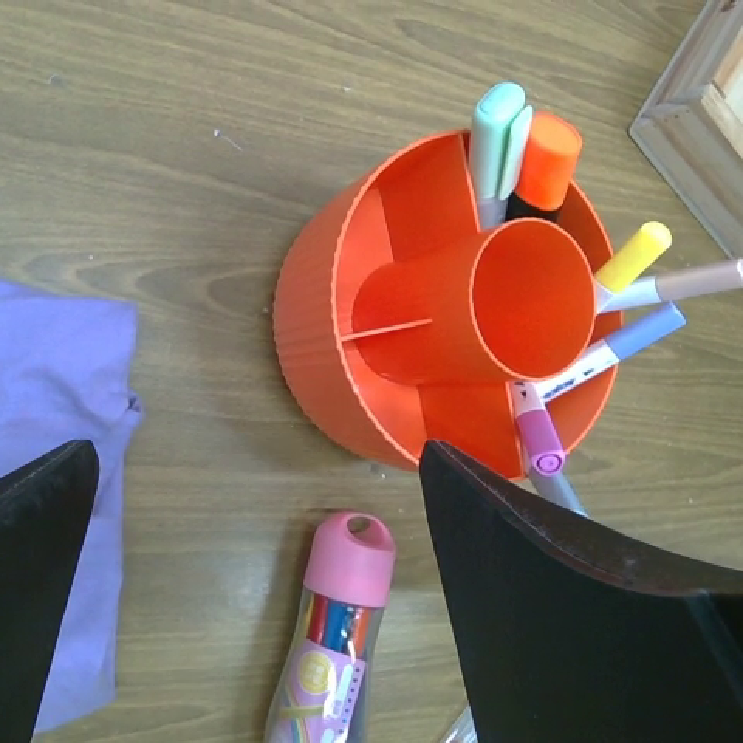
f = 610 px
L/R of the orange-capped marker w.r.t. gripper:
right
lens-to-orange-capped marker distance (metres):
0.236
